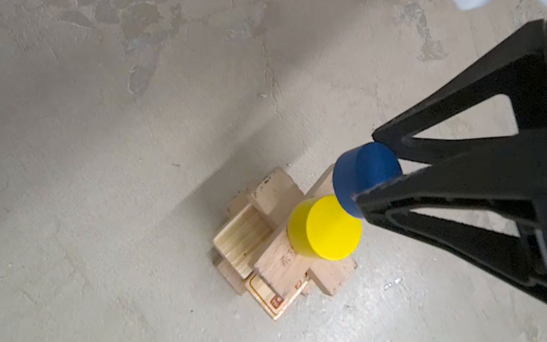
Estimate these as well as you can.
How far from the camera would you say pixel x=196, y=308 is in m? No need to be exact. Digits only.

0.29

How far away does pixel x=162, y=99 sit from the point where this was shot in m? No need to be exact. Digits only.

0.30

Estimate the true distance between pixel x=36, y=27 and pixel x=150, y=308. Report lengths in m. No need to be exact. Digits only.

0.18

